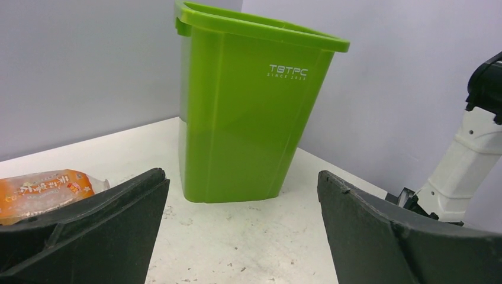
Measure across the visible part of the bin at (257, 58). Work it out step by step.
Real size ≈ 46.4 cm
Opposite edges: (224, 202), (263, 18)
Apparent size = √((263 - 224)² + (202 - 18)²) = 188 px
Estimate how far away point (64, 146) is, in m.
0.641
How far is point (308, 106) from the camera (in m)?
0.506
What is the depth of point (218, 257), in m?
0.458
